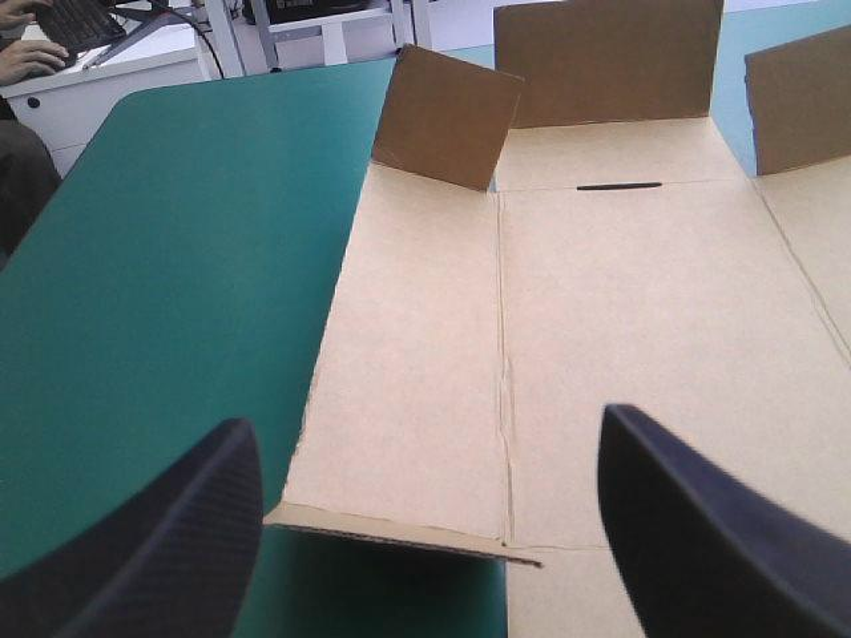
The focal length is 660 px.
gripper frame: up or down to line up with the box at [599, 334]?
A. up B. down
B
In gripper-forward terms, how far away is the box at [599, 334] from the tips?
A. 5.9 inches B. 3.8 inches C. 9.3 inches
C
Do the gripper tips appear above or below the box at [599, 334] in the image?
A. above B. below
B
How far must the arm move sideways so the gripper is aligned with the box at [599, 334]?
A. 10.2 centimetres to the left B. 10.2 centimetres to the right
B
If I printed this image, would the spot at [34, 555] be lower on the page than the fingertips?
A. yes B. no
A
